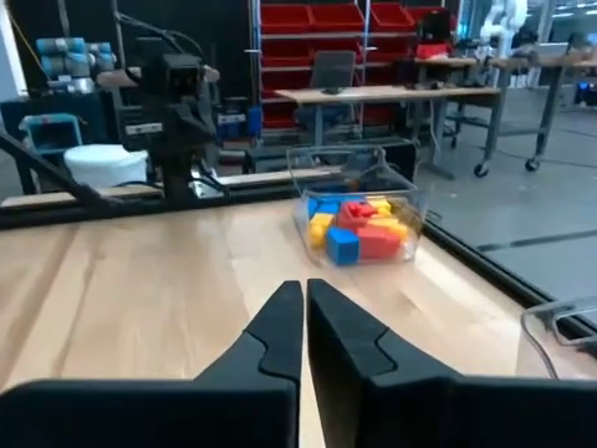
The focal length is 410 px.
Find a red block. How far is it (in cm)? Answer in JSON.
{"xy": [381, 243], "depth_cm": 54.8}
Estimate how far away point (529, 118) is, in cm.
390.8
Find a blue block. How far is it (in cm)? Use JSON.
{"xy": [342, 244], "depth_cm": 53.5}
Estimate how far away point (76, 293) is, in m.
0.50
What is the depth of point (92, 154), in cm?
209.2
